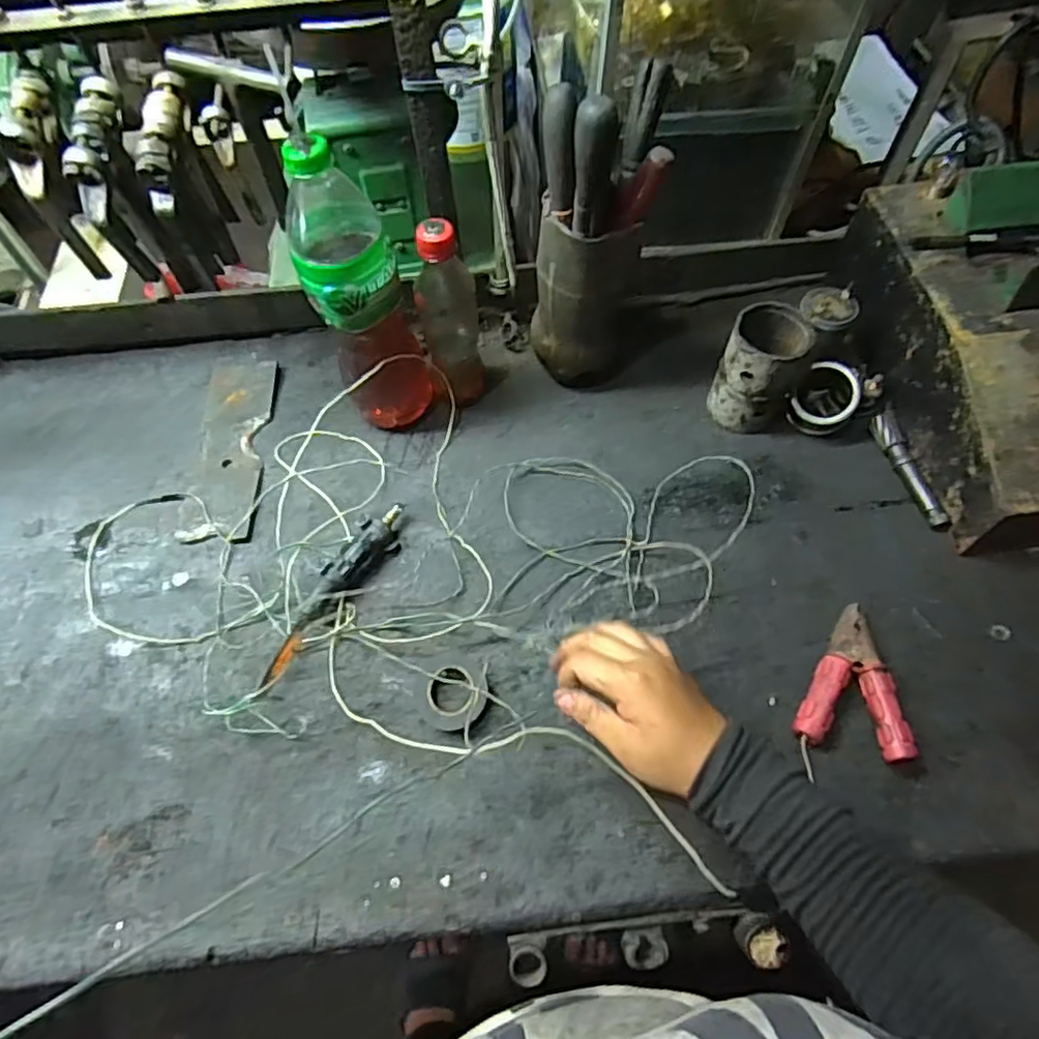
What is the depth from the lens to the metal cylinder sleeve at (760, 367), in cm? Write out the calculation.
Opposite edges: (787, 305), (735, 433)
Real span across the line of sight ~ 13.0 cm
Span in pixels = sqrt((787 - 735)**2 + (433 - 305)**2) = 138 px
Focal length ~ 650 px
Distance = focal length * real span / span in pixels = 650 * 13.0 / 138 = 61.2 cm
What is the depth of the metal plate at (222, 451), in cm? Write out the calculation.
Opposite edges: (251, 360), (221, 533)
Real span across the line of sight ~ 17.5 cm
Span in pixels = sqrt((251 - 221)**2 + (533 - 360)**2) = 176 px
Distance = focal length * real span / span in pixels = 650 * 17.5 / 176 = 64.6 cm
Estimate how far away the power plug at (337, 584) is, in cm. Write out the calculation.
Opposite edges: (401, 523), (265, 672)
Real span across the line of sight ~ 17.3 cm
Span in pixels = sqrt((401 - 265)**2 + (672 - 523)**2) = 202 px
Distance = focal length * real span / span in pixels = 650 * 17.3 / 202 = 55.7 cm
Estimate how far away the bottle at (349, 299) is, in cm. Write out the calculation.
Opposite edges: (293, 131), (413, 426)
Real span across the line of sight ~ 26.9 cm
Span in pixels = sqrt((413 - 293)**2 + (426 - 131)**2) = 318 px
Distance = focal length * real span / span in pixels = 650 * 26.9 / 318 = 55.0 cm
